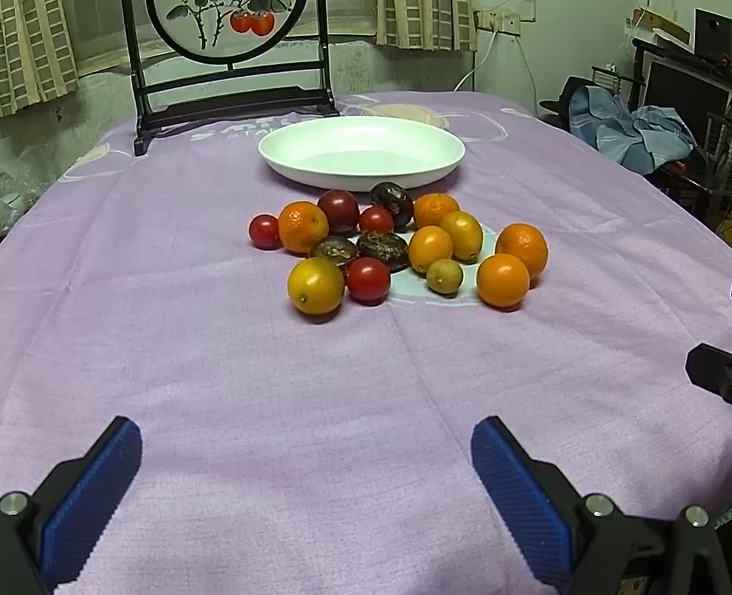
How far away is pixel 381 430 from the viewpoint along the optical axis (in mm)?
198

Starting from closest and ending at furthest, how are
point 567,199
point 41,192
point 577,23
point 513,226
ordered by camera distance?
point 513,226, point 567,199, point 41,192, point 577,23

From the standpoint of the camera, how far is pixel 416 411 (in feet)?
0.68

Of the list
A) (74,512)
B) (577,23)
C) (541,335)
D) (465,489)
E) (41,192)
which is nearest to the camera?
(74,512)

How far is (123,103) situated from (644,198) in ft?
4.66

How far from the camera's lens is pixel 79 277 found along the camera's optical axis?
292 mm

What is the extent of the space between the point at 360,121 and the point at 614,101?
1.16m

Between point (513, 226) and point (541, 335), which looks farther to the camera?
point (513, 226)

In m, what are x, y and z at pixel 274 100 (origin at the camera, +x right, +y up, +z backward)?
(-0.155, 0.359, -0.663)

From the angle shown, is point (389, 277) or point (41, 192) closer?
point (389, 277)

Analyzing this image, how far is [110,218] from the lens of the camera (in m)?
0.37

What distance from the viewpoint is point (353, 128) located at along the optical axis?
0.57 m

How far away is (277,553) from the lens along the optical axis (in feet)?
0.45

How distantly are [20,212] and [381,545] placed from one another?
1404mm

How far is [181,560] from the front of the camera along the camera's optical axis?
129mm

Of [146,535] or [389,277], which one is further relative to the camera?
[389,277]

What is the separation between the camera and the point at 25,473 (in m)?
0.15

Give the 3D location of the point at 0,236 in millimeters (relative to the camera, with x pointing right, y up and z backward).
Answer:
(-1093, 198, -850)

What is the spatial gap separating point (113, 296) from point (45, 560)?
27.7 cm

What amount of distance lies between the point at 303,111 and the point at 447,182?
1.289 feet

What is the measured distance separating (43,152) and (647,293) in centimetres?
163.4

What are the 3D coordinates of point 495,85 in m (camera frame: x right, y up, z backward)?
(0.518, 0.794, -1.341)

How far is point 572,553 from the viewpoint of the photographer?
0.06 meters
